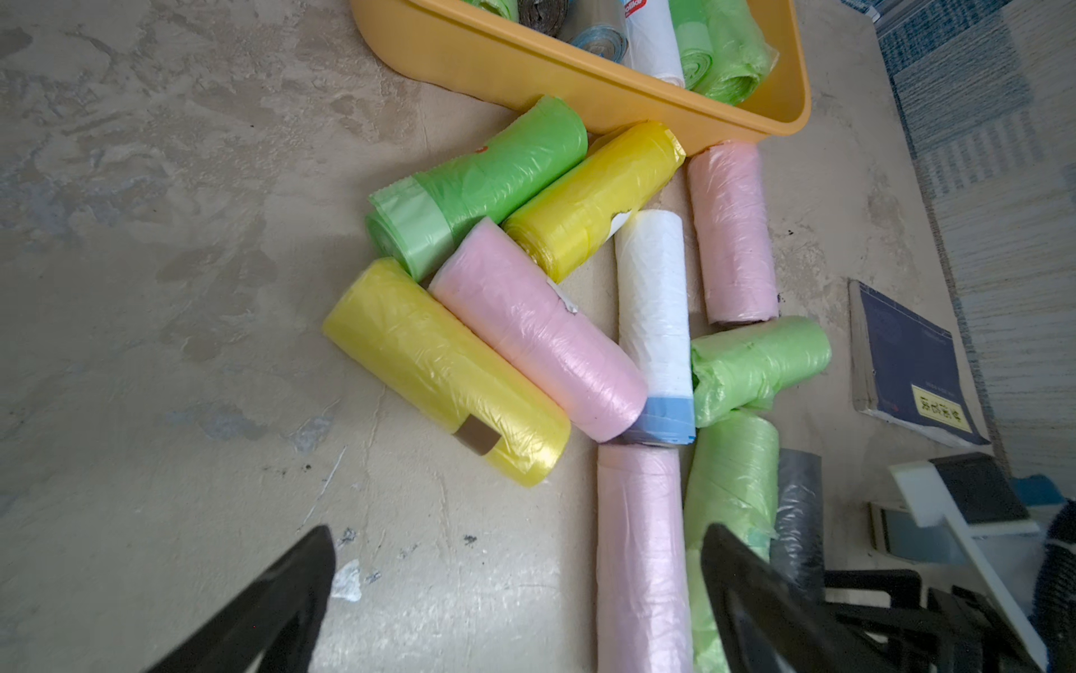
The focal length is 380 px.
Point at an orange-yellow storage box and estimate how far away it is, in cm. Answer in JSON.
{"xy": [582, 88], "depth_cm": 22.9}
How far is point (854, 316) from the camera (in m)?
0.387
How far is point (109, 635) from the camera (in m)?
0.148
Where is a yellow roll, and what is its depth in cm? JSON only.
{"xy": [442, 373], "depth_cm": 17.3}
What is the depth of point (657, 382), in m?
0.230
